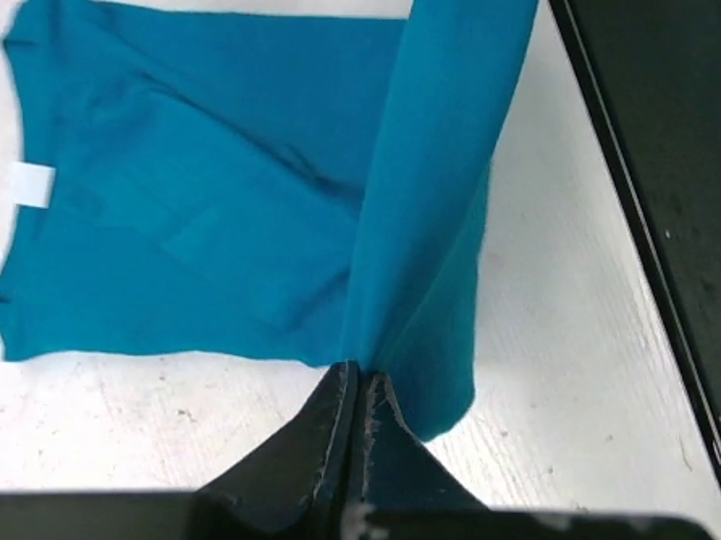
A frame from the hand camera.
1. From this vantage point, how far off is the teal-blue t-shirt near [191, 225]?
~14.6 in
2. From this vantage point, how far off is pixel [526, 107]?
~12.8 in
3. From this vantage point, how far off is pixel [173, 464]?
~14.7 in
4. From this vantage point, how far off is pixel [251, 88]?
~14.2 in
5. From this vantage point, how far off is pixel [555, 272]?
~12.5 in
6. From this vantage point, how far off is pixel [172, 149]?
~14.7 in
